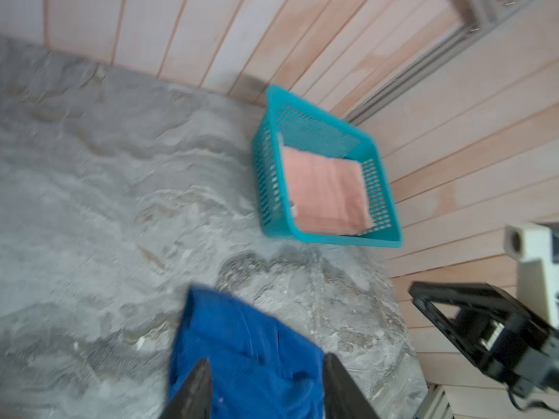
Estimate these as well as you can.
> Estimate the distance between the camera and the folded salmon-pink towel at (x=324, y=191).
59.8 cm
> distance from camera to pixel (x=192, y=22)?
38.7 cm
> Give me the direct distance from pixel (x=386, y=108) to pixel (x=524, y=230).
57.7 cm
